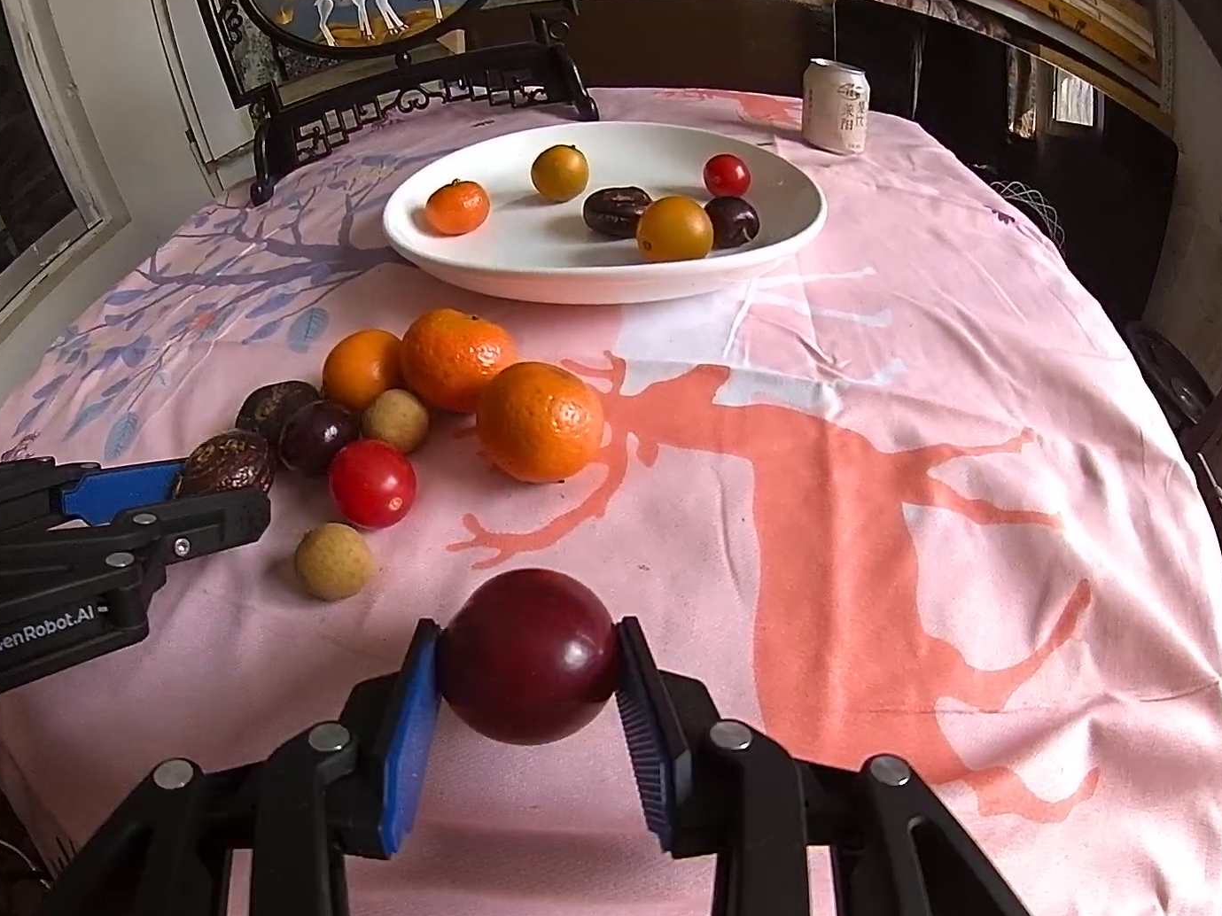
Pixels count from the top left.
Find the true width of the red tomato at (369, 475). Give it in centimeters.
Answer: ~2.8 cm
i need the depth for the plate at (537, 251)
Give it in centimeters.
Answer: ~27.6 cm
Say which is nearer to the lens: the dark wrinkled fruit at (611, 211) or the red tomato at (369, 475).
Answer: the red tomato
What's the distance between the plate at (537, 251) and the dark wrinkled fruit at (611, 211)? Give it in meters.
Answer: ~0.046 m
